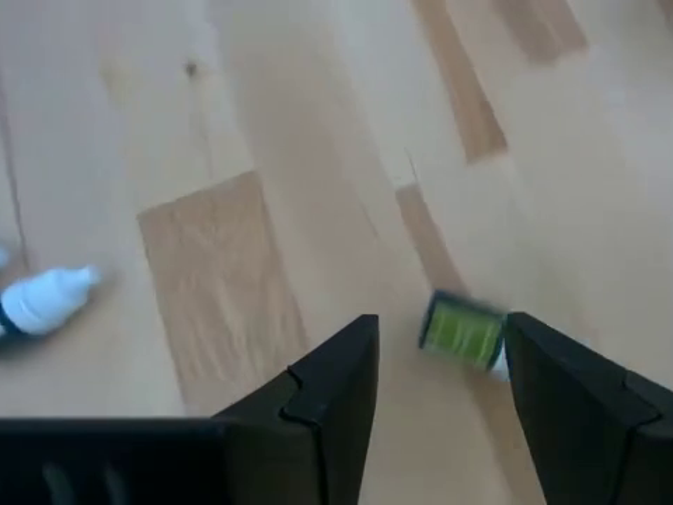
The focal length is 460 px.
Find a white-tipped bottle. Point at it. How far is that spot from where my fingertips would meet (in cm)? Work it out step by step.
Where the fingertips would meet: at (445, 336), depth ~ 11.0 cm
White-tipped bottle: at (13, 316), depth ~ 14.2 cm
Forward = object depth - fingertip depth = 14.2 - 11.0 = 3.2 cm
Right of the fingertips ~ -13.3 cm
Down from the fingertips ~ 0.0 cm
Distance = sqrt(forward**2 + right**2 + down**2) = sqrt(3.2**2 + (-13.3)**2 + 0.0**2) = 13.7 cm
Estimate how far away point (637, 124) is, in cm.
16.0
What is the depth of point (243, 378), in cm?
15.0
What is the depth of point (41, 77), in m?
0.178
